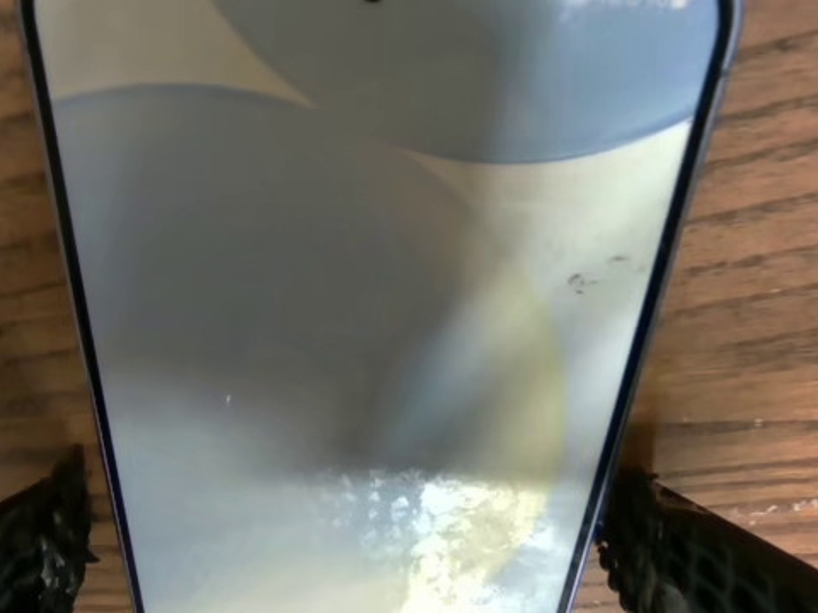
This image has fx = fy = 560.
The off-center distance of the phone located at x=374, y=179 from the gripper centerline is 0.3 cm right.
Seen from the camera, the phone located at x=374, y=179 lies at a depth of 6.9 cm.
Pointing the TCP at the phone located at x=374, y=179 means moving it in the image up.
